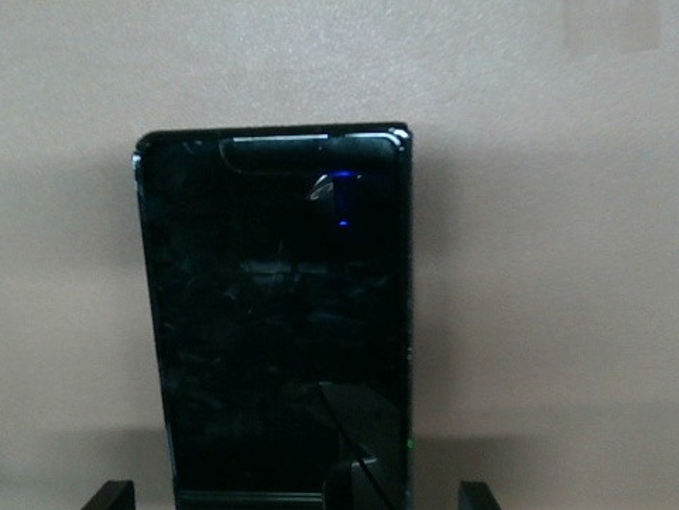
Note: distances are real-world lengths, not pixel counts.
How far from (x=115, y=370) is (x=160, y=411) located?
0.061 feet

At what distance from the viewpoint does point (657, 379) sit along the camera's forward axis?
0.528ft

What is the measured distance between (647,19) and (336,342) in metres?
0.111

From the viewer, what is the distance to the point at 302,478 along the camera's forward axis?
14.6 centimetres

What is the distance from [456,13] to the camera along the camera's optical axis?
0.457ft

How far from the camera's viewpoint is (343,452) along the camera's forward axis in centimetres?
14.4

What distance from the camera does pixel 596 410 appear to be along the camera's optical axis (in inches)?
6.44

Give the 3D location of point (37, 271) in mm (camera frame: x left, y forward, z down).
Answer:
(88, 157, 5)

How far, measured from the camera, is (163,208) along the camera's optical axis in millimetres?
133

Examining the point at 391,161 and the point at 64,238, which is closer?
the point at 391,161

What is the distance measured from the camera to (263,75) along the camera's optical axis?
0.471 ft

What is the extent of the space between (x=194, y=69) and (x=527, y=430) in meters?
0.141

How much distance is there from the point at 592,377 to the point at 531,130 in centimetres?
7.5

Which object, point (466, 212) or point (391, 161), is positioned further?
point (466, 212)

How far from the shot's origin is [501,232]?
15.2 centimetres

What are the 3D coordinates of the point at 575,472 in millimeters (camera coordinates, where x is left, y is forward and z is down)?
(-74, 168, 68)

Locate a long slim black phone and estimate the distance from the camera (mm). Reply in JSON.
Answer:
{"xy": [278, 353], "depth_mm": 139}
